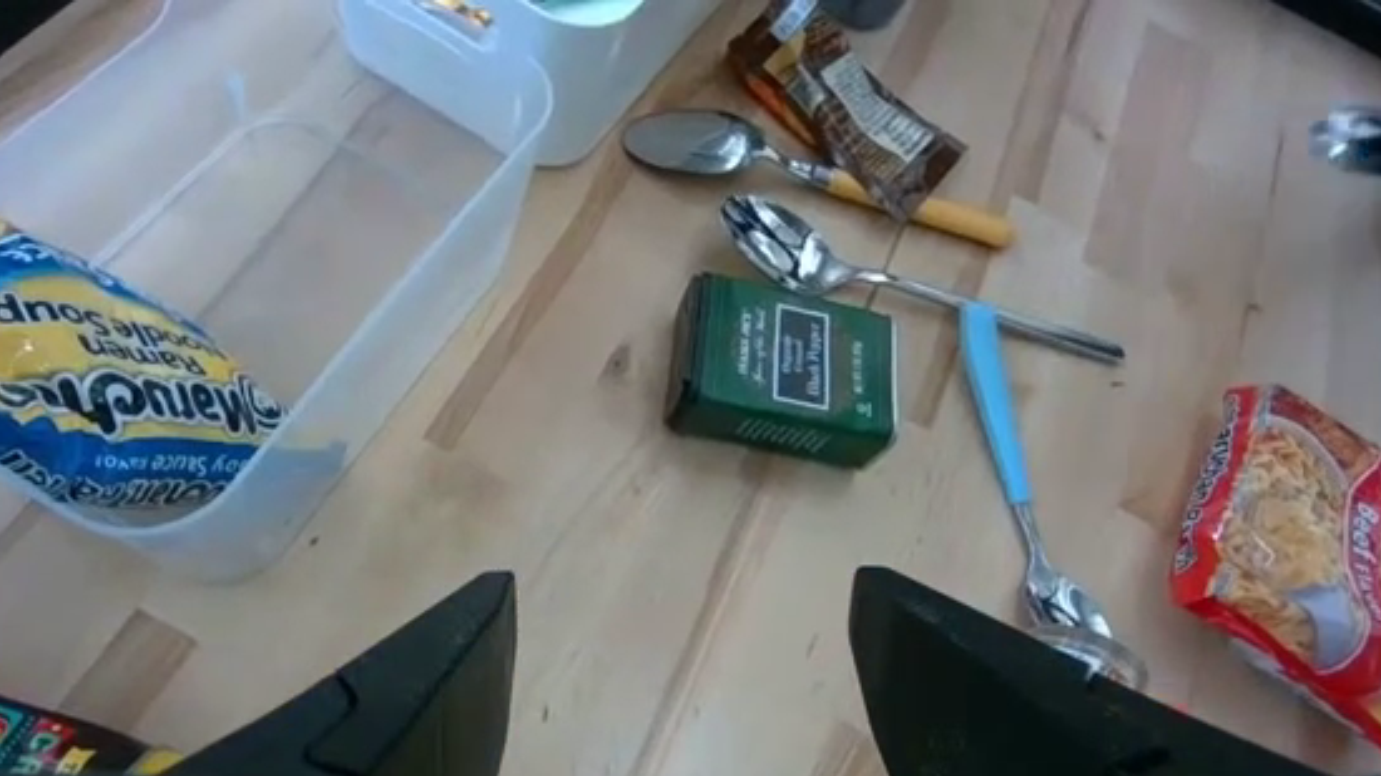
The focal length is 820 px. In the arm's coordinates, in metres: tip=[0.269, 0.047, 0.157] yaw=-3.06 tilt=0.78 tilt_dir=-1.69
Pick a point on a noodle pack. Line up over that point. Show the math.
Noodle pack: at (41, 377)
Going straight down, the gripper lands at: (543, 727)
Error right in the picture ≈ -0.129 m
Error up in the picture ≈ 0.066 m
Picture right, in the arm's axes = (cos(yaw), sin(yaw)) = (cos(-3.06), sin(-3.06)) = (-0.997, -0.082)
Picture up, in the arm's axes = (-sin(yaw), cos(yaw)) = (0.082, -0.997)
Move = error right × picture right + error up × picture up = -0.129 × (-0.997, -0.082) + 0.066 × (0.082, -0.997) = (0.134, -0.055) m
Target = tip + move = (0.269, 0.047) + (0.134, -0.055) = (0.403, -0.008) m
Length of the move = √(0.134² + (-0.055)²) = 0.145 m
Already lined up (within 0.02 m)? 0.145 ≥ 0.02, so no
